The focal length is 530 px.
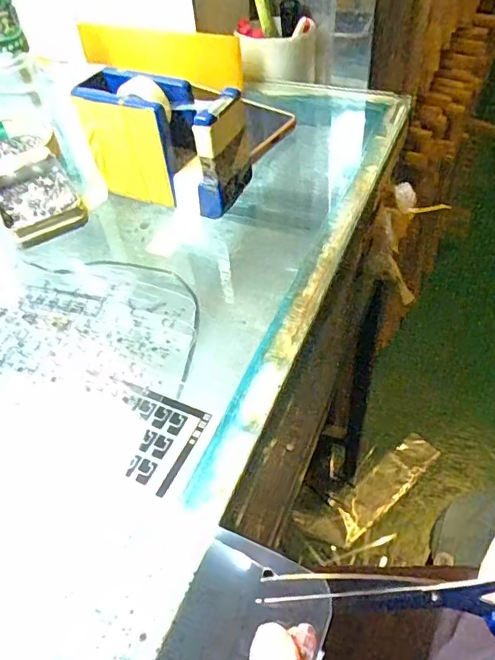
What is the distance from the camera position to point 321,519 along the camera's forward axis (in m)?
0.992

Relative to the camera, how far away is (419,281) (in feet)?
3.898

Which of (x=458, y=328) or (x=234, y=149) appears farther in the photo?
(x=458, y=328)

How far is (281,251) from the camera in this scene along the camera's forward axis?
611 millimetres

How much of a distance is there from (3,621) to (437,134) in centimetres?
105.5

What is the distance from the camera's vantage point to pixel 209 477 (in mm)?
263

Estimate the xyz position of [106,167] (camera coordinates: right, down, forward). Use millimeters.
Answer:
(-108, -124, 402)

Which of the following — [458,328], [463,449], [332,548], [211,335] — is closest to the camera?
[211,335]

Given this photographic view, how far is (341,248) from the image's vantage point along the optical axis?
0.366 metres

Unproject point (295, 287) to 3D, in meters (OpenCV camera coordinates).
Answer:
(0.031, -0.028, 0.342)

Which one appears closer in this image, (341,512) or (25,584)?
(25,584)

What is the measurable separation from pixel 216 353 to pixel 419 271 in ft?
2.616

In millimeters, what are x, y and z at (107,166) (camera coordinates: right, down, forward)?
(-106, -124, 399)

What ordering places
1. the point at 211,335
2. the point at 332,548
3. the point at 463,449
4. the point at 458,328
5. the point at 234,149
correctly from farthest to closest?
the point at 458,328 → the point at 463,449 → the point at 332,548 → the point at 211,335 → the point at 234,149

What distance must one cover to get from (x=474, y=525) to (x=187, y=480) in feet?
1.190

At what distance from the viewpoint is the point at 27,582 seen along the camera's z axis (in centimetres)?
23.5

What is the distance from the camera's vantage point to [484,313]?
4.026 ft

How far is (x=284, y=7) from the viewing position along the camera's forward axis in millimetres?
546

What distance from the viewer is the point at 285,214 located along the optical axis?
0.650m

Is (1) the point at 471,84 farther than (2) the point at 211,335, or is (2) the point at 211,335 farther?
(1) the point at 471,84

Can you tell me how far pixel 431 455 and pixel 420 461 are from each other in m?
0.025

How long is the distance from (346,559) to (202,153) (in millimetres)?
824

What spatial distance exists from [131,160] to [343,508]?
82.0 centimetres
